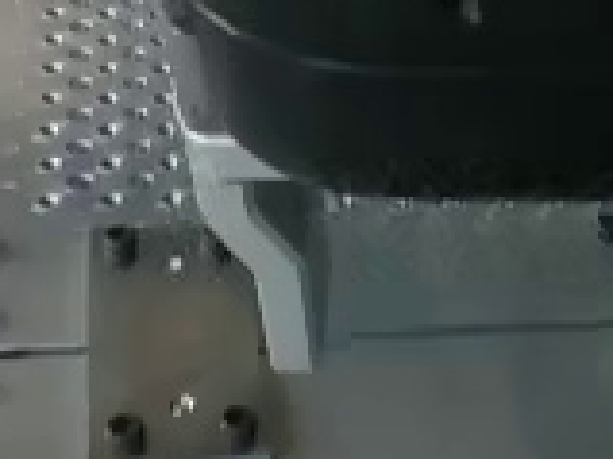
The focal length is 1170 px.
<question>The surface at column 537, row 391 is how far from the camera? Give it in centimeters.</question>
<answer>35.3 cm</answer>
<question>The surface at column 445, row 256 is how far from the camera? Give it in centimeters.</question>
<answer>39.8 cm</answer>
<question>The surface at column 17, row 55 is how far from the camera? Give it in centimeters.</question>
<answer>47.1 cm</answer>
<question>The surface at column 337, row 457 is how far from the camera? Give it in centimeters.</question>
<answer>33.1 cm</answer>
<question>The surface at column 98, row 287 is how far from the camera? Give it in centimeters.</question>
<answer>37.0 cm</answer>
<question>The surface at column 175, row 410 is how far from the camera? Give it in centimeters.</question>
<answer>33.7 cm</answer>
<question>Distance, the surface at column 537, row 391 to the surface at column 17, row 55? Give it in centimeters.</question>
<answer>24.5 cm</answer>
